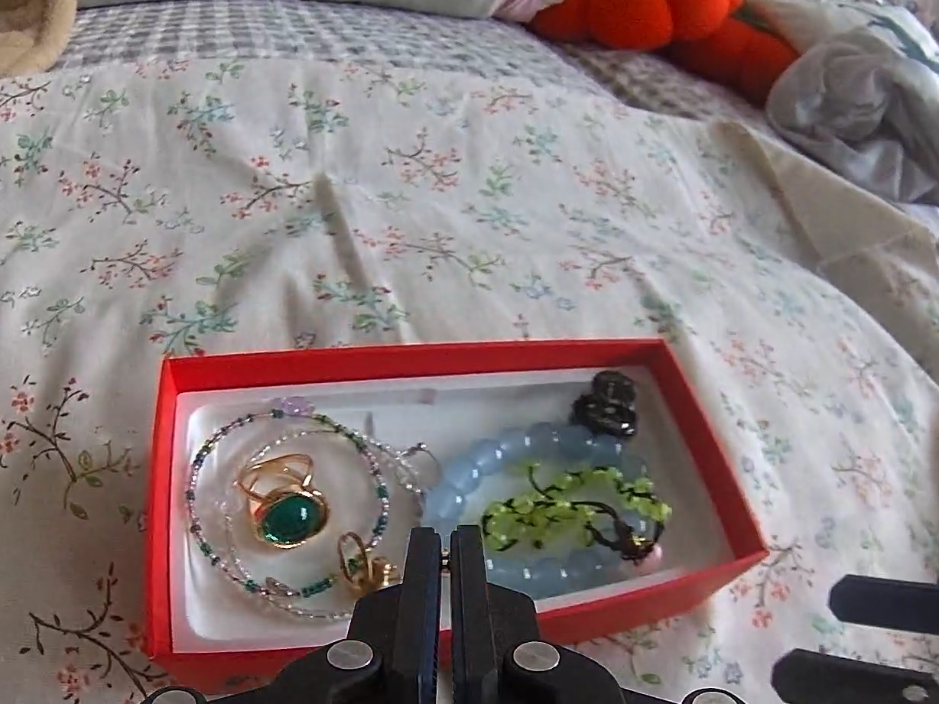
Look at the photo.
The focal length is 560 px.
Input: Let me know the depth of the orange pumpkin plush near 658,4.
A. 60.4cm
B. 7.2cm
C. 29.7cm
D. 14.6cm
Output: A. 60.4cm
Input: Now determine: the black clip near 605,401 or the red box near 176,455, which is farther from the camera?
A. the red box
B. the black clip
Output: B. the black clip
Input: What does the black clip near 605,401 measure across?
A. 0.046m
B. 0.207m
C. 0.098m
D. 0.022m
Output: D. 0.022m
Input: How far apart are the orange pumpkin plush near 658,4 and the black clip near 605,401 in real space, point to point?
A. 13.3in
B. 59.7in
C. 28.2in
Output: C. 28.2in
